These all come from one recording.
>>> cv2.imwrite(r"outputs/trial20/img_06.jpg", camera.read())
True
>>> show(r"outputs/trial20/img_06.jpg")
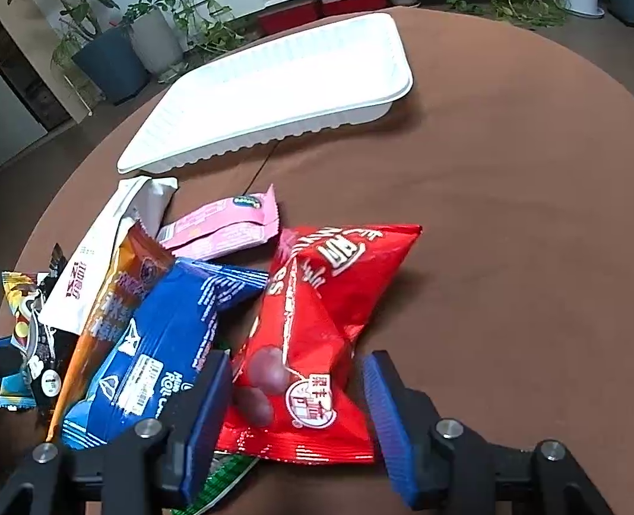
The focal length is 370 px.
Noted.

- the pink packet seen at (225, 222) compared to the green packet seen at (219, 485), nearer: the green packet
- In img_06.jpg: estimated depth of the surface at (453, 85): 0.27 m
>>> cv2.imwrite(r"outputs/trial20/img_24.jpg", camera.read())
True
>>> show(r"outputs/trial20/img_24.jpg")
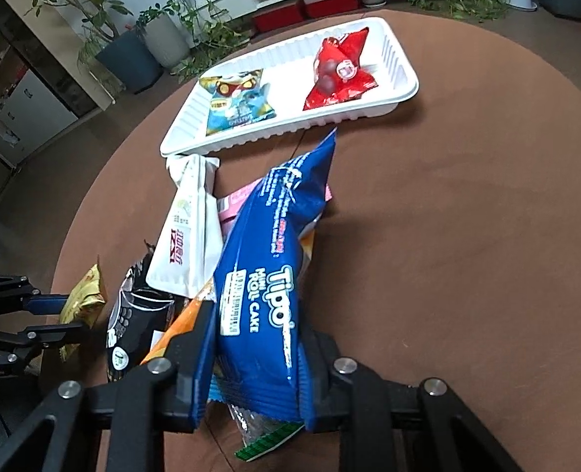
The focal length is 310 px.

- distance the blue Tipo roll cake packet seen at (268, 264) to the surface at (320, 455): 0.11 m
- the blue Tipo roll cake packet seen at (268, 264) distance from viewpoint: 0.11 m
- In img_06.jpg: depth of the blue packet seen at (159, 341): 0.15 m
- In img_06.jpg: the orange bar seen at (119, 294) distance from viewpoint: 0.16 m
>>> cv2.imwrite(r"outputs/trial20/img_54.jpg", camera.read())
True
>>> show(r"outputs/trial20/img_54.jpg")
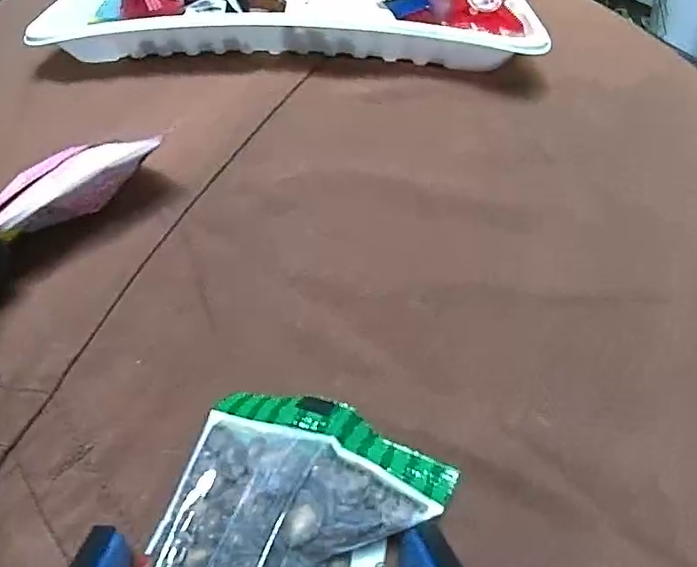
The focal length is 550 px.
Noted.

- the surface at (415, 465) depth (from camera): 0.12 m
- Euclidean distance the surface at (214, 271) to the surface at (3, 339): 0.07 m
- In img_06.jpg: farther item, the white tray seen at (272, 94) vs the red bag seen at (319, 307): the white tray
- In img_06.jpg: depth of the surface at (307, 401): 0.11 m
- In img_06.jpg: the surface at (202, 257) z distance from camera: 0.22 m
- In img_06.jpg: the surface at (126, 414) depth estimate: 0.14 m
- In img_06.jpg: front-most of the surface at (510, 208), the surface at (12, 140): the surface at (510, 208)
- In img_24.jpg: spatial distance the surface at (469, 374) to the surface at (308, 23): 2.12 m
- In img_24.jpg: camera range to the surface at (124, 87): 2.31 m
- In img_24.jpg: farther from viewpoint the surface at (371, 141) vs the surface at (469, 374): the surface at (371, 141)
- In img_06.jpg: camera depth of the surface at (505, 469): 0.07 m
